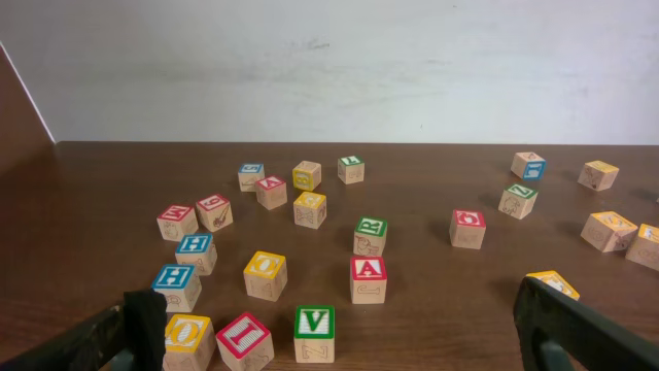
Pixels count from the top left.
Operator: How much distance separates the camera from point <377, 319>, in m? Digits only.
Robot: 0.292
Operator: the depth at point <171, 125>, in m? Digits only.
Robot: 0.624
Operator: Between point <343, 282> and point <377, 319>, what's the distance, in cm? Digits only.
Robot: 5.2
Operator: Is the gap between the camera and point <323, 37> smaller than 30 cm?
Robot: No.
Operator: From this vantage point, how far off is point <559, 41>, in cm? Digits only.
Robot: 52.6
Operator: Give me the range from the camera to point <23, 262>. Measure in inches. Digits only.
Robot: 14.0
